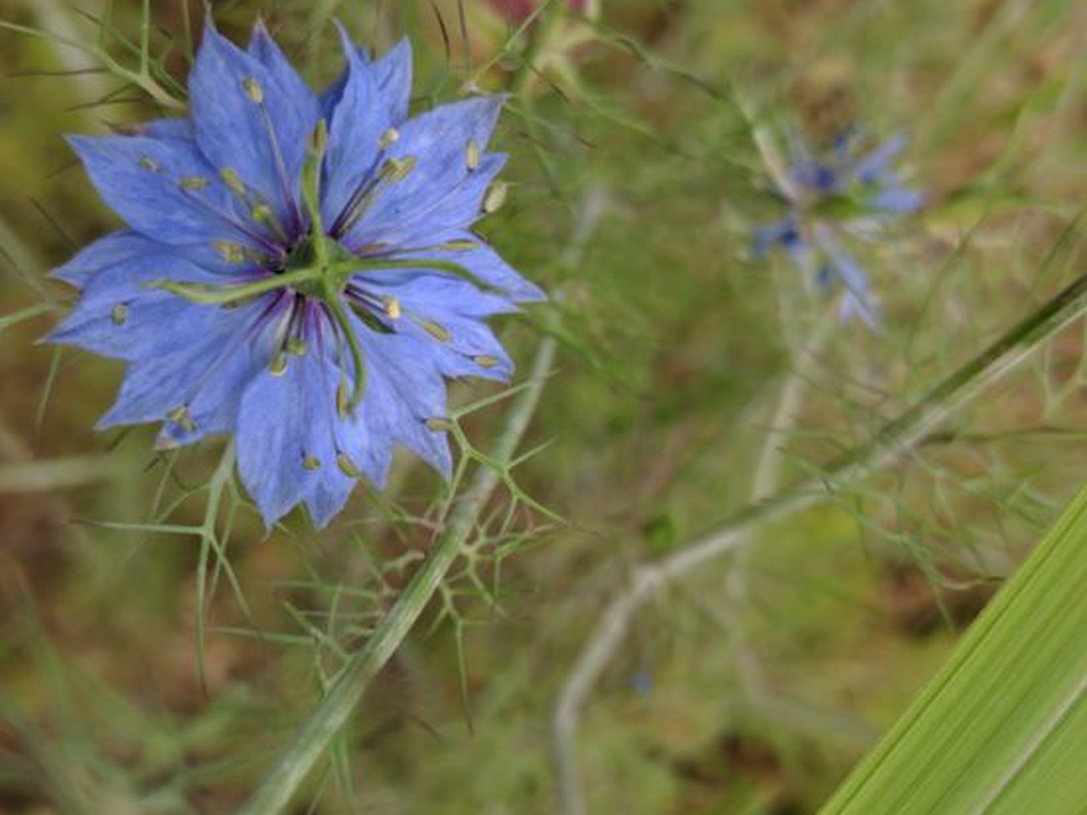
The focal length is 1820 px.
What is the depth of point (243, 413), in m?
0.147
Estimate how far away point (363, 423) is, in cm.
15.0
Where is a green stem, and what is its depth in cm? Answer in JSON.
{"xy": [273, 798], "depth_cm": 15.0}
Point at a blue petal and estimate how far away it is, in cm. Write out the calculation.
Pixel: (251, 121)
Endpoints: (204, 30), (296, 216)
Size in pixels = sqrt((296 - 204)**2 + (216 - 30)**2) = 208 px
Physical size ~ 1.7 cm
Distance from the camera = focal length * physical size / size in pixels = 1820 * 1.7 / 208 = 14.9 cm
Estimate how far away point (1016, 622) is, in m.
0.160
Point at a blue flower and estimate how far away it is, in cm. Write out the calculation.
Pixel: (294, 269)
Endpoints: (271, 523), (348, 38)
Size in pixels = sqrt((348 - 271)**2 + (523 - 38)**2) = 491 px
Physical size ~ 4.0 cm
Distance from the camera = focal length * physical size / size in pixels = 1820 * 4.0 / 491 = 14.8 cm
